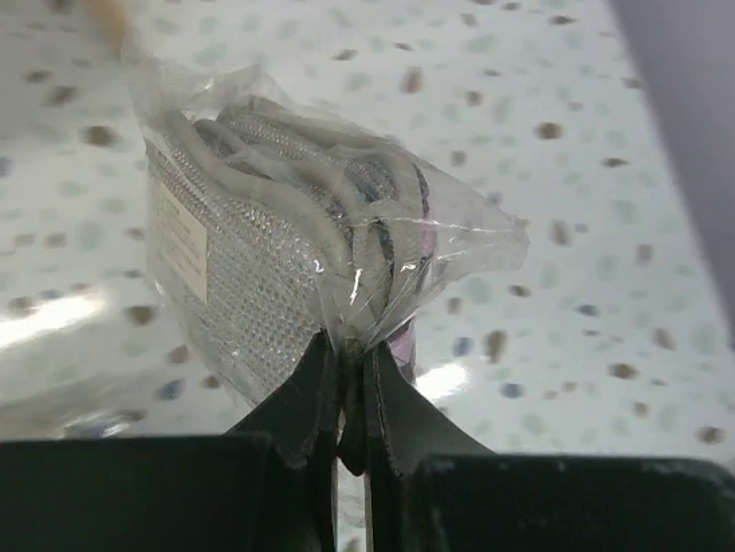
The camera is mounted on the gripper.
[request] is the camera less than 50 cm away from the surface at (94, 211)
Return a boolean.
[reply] True
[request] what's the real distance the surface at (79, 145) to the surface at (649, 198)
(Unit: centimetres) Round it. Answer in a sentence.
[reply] My estimate is 43 cm.
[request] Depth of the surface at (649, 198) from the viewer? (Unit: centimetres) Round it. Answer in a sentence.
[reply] I'd say 43 cm.
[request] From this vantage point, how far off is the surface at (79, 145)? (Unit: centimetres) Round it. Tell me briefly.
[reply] Close to 36 cm.
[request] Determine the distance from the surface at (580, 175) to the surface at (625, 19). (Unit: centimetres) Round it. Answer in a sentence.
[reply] I get 14 cm.
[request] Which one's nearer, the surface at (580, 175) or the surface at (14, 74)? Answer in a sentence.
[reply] The surface at (14, 74) is in front.
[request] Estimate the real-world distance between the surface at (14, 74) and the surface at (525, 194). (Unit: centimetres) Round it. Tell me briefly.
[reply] Just about 38 cm.
